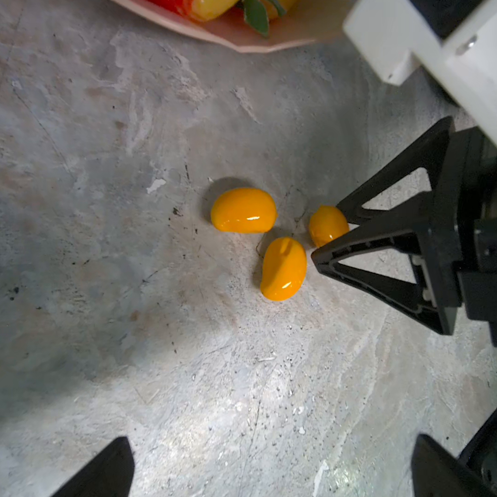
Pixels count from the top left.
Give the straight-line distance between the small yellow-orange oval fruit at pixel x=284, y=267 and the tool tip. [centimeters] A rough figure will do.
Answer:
~10 cm
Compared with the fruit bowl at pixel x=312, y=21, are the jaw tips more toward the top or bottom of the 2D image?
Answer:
bottom
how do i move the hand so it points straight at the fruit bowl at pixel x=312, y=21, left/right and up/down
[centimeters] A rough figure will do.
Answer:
right: 2 cm; up: 12 cm
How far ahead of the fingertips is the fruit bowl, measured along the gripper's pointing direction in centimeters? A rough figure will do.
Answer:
~13 cm
